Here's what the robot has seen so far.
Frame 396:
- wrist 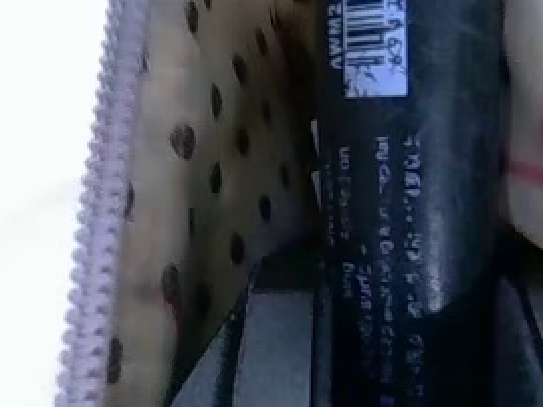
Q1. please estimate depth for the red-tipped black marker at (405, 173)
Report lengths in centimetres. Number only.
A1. 7.4

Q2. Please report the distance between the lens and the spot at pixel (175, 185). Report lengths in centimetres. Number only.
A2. 8.5

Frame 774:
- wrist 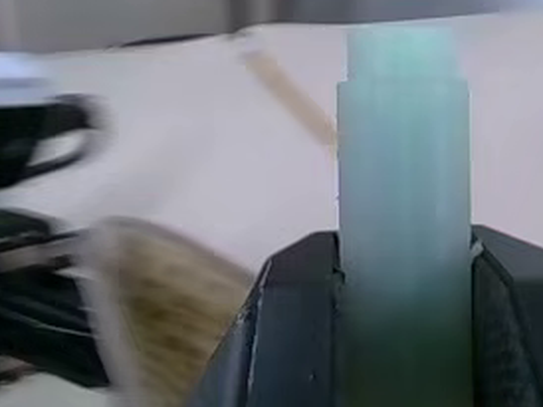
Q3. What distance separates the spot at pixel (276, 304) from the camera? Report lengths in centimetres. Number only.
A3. 7.8

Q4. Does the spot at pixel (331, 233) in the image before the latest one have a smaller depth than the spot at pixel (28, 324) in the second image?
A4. Yes.

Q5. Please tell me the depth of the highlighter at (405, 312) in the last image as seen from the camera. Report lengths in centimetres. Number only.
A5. 8.6

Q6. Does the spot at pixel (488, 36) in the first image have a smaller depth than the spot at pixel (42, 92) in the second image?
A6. Yes.

